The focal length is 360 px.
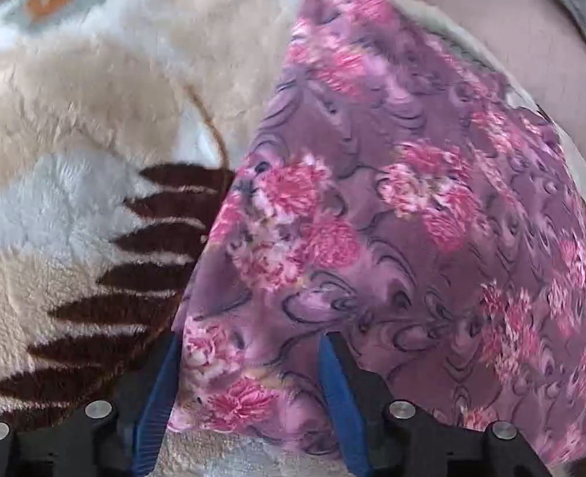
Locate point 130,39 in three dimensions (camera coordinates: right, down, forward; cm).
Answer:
(-6.6, -8.5, 12.3)

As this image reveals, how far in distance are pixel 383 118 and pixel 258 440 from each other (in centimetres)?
14.4

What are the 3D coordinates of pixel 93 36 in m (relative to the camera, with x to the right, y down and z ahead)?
(-0.080, -0.086, 0.115)

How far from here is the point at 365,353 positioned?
118 mm

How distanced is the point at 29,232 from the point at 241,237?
0.225 ft

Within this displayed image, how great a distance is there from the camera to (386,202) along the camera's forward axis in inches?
5.47

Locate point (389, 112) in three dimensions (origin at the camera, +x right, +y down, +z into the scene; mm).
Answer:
(47, -60, 162)

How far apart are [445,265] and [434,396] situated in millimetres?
55

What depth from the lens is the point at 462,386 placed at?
0.14 m

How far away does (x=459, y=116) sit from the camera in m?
0.20

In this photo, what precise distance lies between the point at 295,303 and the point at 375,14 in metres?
0.18

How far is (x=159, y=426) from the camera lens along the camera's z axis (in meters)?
0.08

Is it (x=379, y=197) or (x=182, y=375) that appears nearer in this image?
(x=182, y=375)

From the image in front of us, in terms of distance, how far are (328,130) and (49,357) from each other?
12.8 cm

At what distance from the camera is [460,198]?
16.4cm

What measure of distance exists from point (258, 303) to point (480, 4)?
1.444 feet

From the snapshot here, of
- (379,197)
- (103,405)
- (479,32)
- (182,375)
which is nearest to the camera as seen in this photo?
(103,405)

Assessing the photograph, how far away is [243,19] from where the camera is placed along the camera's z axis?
0.502ft

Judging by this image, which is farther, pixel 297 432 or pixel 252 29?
pixel 252 29

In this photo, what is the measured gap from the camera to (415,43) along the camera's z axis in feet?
0.64

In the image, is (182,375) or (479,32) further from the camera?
(479,32)

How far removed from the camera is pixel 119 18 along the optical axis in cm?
12.3

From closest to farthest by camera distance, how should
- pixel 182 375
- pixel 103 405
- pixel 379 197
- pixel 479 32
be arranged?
pixel 103 405 < pixel 182 375 < pixel 379 197 < pixel 479 32
